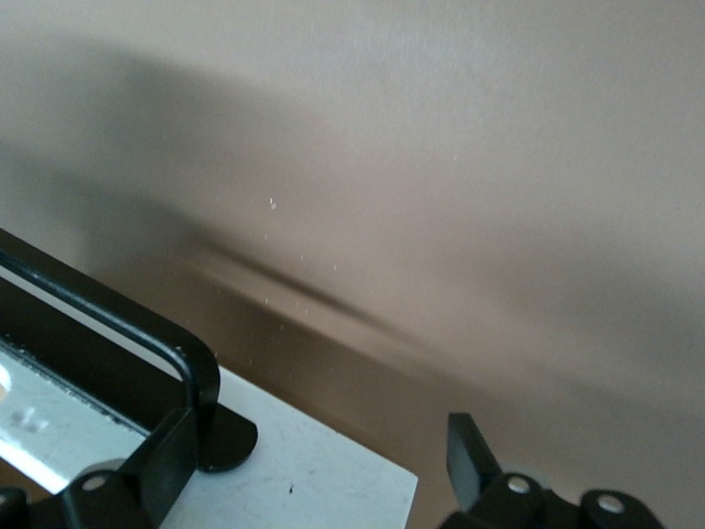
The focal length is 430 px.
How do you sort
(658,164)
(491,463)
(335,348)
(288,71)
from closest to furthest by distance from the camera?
(491,463)
(658,164)
(288,71)
(335,348)

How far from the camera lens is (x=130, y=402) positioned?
166 mm

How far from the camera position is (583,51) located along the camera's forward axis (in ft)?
0.697

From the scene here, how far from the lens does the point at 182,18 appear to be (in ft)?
0.918

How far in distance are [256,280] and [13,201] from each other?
0.819 ft

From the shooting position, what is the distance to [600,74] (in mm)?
212

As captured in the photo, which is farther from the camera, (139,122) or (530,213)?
(139,122)

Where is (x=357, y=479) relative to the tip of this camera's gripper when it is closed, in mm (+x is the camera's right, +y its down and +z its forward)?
(12, 31, 16)

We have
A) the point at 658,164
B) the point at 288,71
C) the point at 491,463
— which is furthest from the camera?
the point at 288,71

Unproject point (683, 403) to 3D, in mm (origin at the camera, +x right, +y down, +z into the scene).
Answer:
(183, 77, 236)

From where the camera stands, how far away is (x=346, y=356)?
0.300 meters

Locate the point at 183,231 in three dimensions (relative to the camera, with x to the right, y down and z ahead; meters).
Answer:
(-0.130, -0.026, 0.321)

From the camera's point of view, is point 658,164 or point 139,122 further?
point 139,122

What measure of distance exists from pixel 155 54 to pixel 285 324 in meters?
0.209

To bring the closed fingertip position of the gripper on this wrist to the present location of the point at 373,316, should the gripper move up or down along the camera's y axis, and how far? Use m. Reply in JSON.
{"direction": "up", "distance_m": 0.026}

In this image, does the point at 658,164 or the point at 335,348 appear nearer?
the point at 658,164

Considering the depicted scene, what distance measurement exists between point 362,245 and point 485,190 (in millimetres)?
82

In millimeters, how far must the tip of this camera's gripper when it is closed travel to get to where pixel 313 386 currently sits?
156

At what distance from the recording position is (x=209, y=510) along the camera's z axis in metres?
0.155

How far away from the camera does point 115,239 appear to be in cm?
34.6

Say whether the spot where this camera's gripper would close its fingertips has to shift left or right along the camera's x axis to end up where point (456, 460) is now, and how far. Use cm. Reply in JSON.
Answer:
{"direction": "right", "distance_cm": 4.3}

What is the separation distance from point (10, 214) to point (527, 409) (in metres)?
0.455

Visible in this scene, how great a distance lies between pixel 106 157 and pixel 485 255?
29.2 centimetres

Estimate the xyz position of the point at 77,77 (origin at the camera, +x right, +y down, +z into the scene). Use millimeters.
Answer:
(-210, -143, 320)

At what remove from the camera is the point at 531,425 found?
0.268 metres

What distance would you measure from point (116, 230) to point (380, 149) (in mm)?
230

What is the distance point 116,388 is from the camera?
17.0cm
